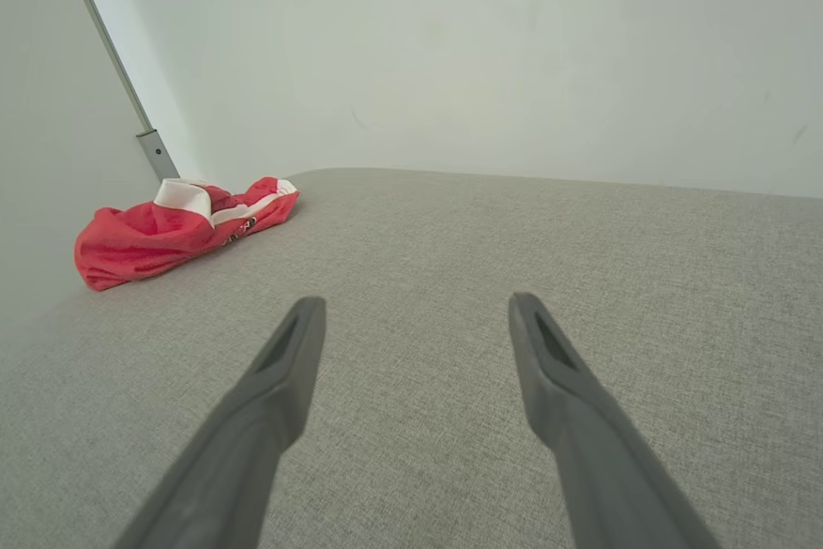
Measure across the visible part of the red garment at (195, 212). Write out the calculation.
True span ≈ 20.4 cm
Edges: (76, 263), (275, 179)
Apparent span = sqrt((275 - 76)^2 + (263 - 179)^2) = 216 px
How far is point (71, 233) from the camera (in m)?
0.89
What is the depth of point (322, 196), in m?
0.48
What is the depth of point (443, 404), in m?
0.21
